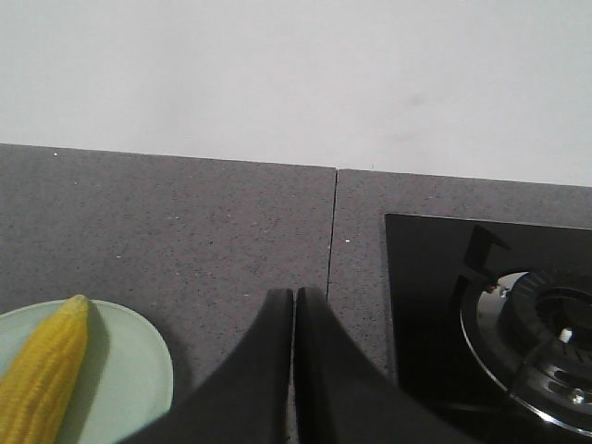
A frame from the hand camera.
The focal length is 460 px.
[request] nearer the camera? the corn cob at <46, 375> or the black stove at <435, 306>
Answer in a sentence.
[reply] Measured from the camera, the closer of the corn cob at <46, 375> and the black stove at <435, 306> is the corn cob.
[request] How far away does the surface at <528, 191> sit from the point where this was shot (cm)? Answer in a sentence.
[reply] Relative to the camera, the surface at <528, 191> sits at a depth of 60.4 centimetres.
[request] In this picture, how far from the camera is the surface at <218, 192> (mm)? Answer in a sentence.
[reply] Seen from the camera, the surface at <218, 192> lies at a depth of 585 millimetres.
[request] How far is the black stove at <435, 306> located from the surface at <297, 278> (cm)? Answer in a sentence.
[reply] The black stove at <435, 306> and the surface at <297, 278> sit about 13.4 centimetres from each other.
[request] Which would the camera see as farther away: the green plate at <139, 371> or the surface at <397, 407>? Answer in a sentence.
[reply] In this photo, of the green plate at <139, 371> and the surface at <397, 407>, the more distant one is the green plate at <139, 371>.
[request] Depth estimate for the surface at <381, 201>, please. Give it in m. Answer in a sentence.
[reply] The surface at <381, 201> lies at roughly 0.578 metres from the camera.
